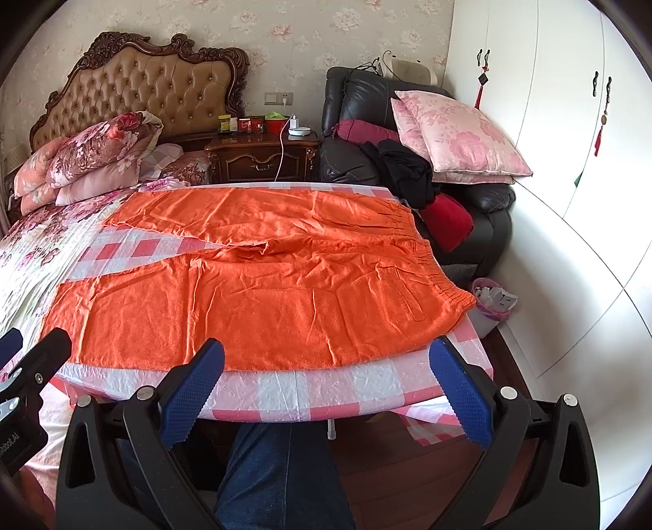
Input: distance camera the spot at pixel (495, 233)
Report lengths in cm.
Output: ~92.7 centimetres
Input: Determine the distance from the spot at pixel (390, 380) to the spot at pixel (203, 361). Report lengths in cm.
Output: ~25.4 centimetres
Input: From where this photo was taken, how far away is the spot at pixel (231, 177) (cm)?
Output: ~114.9 centimetres
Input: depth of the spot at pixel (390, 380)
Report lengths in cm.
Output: ~28.4 centimetres
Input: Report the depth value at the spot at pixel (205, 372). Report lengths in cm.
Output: ~8.9 centimetres
